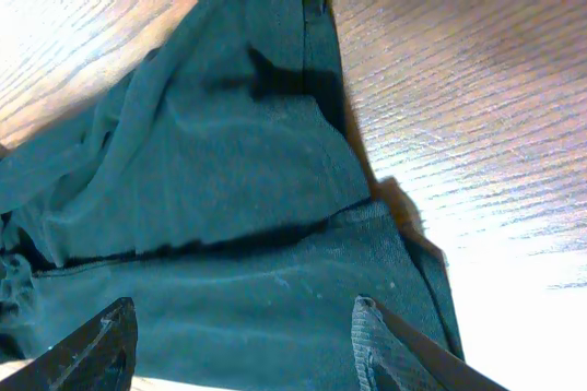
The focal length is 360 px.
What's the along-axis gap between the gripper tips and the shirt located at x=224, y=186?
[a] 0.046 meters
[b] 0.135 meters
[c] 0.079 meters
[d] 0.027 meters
b
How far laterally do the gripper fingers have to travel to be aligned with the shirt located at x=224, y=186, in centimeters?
1.2 centimeters left
